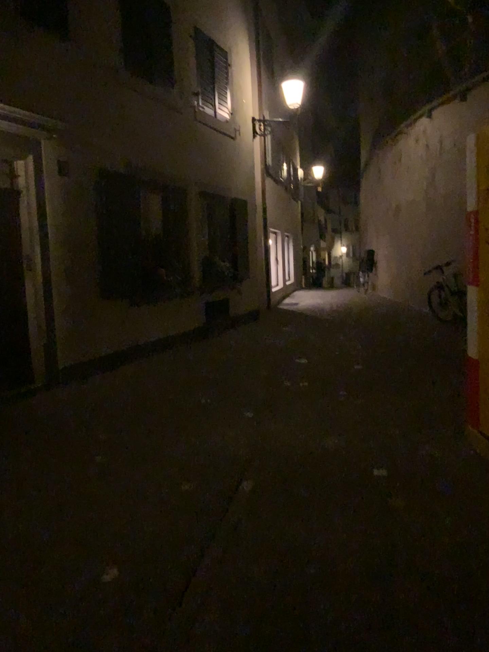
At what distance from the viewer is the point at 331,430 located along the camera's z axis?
443 cm

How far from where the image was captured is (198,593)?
2424 mm

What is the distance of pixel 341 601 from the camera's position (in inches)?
90.0

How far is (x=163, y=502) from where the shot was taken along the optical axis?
3.29 metres

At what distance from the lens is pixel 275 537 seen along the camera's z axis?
2871 mm

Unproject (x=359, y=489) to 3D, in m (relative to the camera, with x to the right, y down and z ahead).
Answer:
(0.72, 1.06, 3.38)

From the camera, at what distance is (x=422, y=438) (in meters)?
4.11

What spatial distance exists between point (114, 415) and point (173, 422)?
22.7 inches

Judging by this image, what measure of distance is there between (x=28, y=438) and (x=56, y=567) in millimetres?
1994

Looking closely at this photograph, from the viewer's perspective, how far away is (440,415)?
449 cm

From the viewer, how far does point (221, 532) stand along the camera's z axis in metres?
2.94

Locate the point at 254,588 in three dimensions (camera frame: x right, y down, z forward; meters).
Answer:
(0.05, 1.21, 2.44)

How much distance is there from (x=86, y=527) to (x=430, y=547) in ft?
5.92

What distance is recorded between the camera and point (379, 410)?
4.75 metres

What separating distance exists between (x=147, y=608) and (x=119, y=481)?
4.33 feet

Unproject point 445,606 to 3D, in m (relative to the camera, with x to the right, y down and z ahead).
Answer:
(0.82, 1.17, 2.21)
